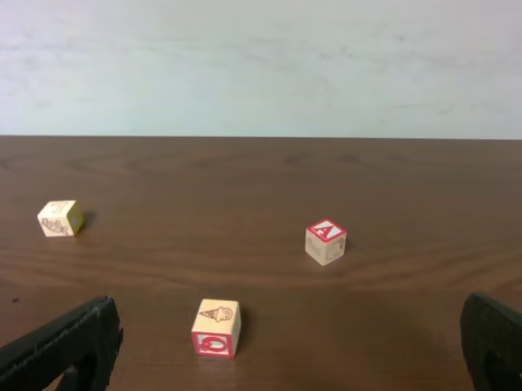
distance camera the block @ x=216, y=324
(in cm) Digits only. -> 25.8
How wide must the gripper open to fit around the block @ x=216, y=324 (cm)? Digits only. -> 3.4
